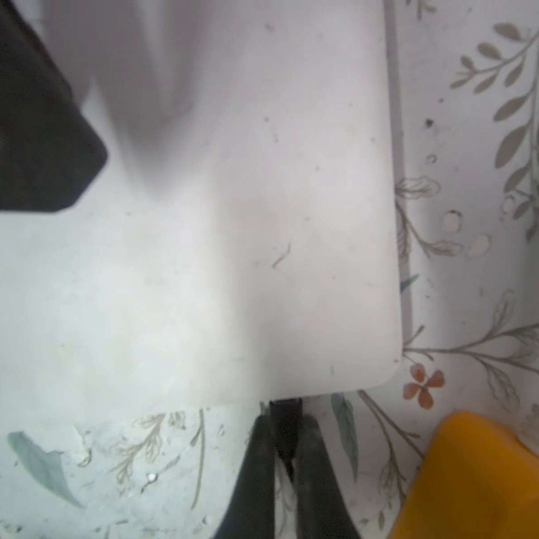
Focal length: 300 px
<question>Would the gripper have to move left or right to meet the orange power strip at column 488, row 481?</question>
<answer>right</answer>
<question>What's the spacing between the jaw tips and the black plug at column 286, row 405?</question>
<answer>0.9 centimeters</answer>
